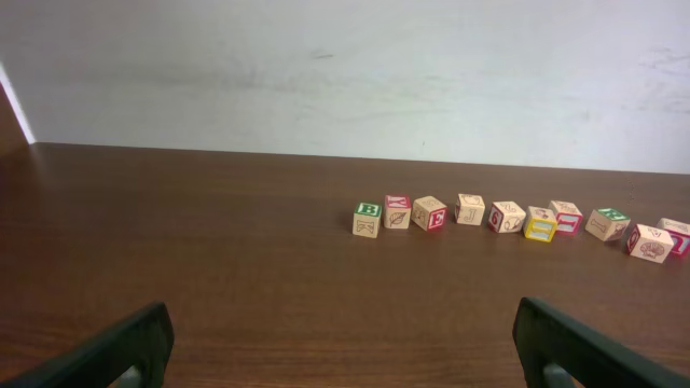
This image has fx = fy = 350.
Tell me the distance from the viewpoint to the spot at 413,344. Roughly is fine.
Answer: 29 centimeters
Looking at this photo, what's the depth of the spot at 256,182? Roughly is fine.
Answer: 53 centimeters
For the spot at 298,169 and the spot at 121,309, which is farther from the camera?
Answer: the spot at 298,169
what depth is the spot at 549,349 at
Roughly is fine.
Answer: 8 centimeters
